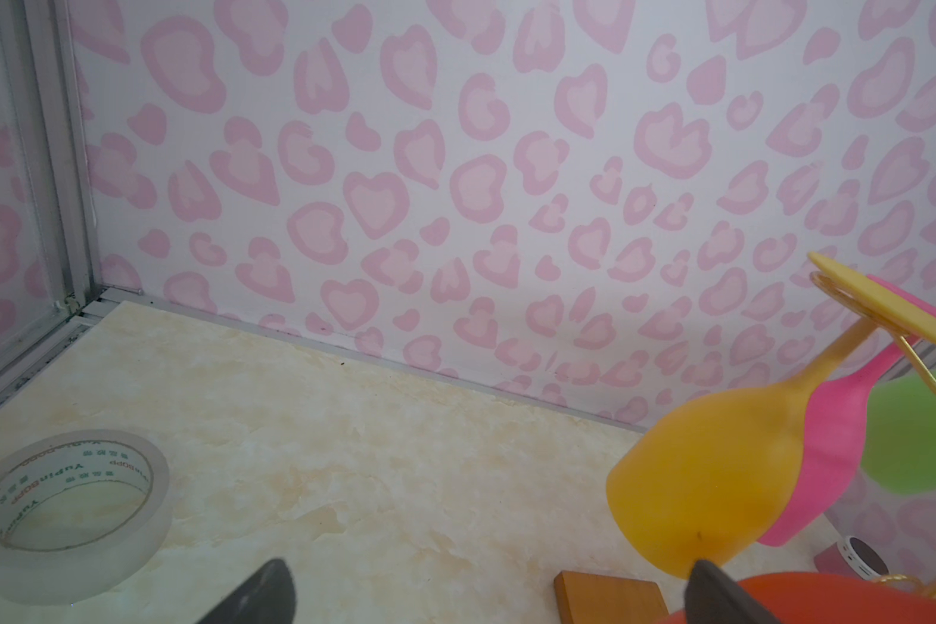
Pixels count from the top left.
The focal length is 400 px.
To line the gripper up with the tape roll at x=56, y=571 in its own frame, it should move 256 mm left and 129 mm down.
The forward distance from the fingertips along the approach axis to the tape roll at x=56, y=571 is 102 mm.
